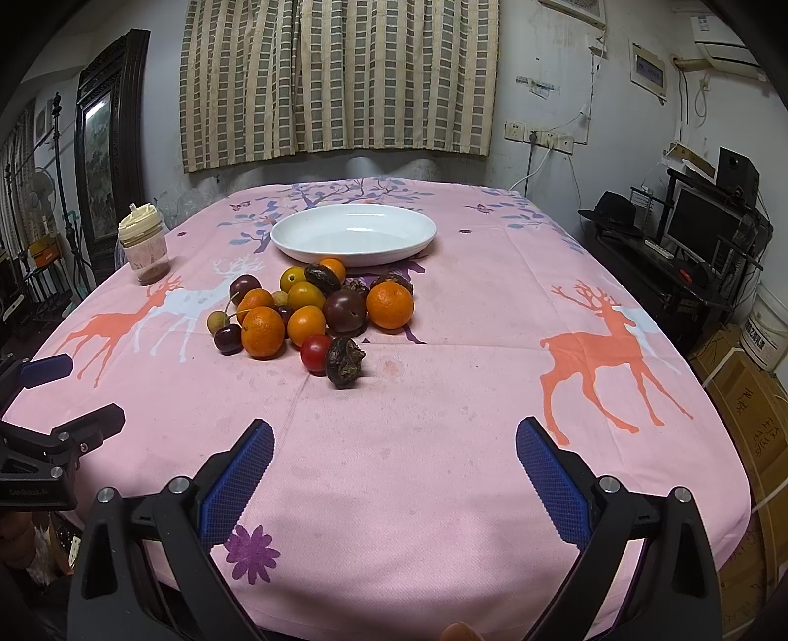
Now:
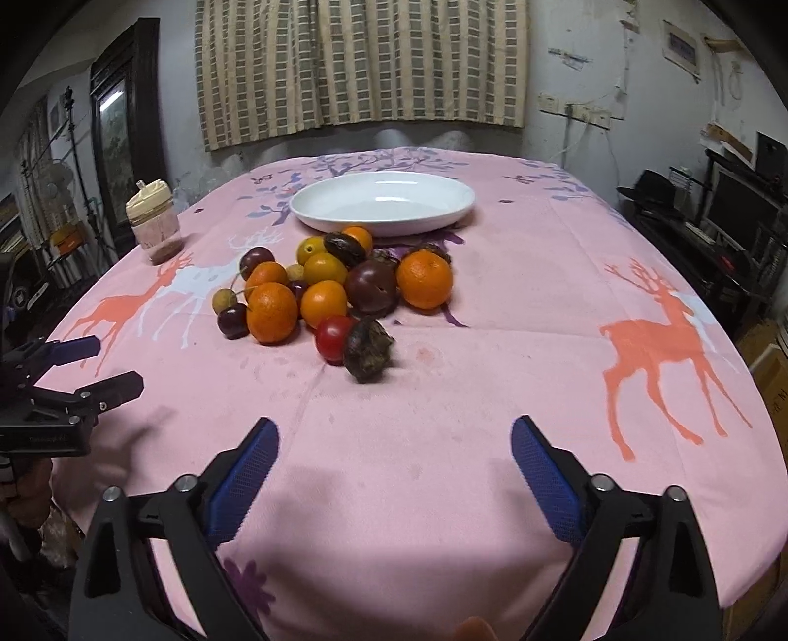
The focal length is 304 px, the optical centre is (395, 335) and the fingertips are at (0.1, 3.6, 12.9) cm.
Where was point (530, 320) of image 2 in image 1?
[479, 337]
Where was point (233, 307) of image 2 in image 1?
[228, 327]
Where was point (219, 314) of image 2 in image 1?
[216, 333]
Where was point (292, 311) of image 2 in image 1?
[280, 331]
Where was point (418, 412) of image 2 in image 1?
[386, 410]
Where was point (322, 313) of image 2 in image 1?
[305, 333]
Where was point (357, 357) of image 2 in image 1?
[337, 367]
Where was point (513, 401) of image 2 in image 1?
[463, 401]
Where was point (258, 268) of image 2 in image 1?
[249, 294]
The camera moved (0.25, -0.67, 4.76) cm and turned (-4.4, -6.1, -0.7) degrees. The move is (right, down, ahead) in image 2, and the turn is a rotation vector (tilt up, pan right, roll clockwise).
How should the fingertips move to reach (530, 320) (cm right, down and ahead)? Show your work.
Same point in image 1: (479, 337)
Lens distortion: too large to triangulate
Depth by eye ≈ 22.3 cm
Right of the camera ≈ 10.6 cm
Down from the camera ≈ -1.2 cm
Offset = (right, down, depth) - fingertips = (10.6, -1.2, 22.3) - (0.1, 3.6, 12.9) = (10.5, -4.8, 9.4) cm
Between the fingers? no
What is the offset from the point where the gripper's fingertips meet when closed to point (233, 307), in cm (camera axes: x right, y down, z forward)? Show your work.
Same point in image 1: (228, 327)
Lens distortion: too large to triangulate
Depth by eye ≈ 21.9 cm
Right of the camera ≈ -13.1 cm
Down from the camera ≈ -2.3 cm
Offset = (right, down, depth) - fingertips = (-13.1, -2.3, 21.9) - (0.1, 3.6, 12.9) = (-13.2, -5.9, 9.0) cm
Between the fingers? no
